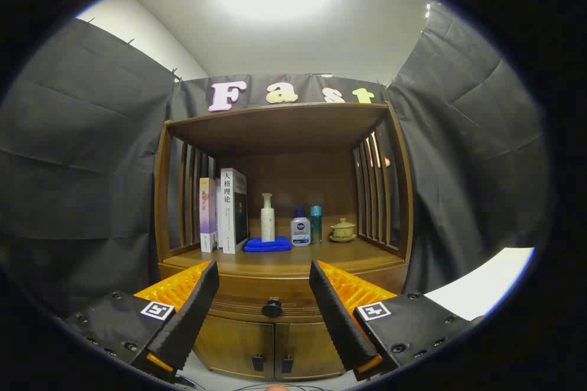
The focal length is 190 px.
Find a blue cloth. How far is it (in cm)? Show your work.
Pixel: (281, 244)
Edges: (245, 245), (290, 243)
Size in pixels = sqrt((290 - 245)**2 + (245 - 243)**2) = 45 px
True size ~ 12.7 cm
Distance = focal length * true size / size in pixels = 190 * 12.7 / 45 = 53.6 cm
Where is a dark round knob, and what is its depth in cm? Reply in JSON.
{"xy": [271, 309], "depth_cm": 27.9}
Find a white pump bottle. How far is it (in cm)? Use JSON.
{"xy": [266, 213], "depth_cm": 59.1}
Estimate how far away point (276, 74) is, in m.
1.501
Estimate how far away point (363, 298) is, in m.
0.083
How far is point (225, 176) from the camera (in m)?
0.520
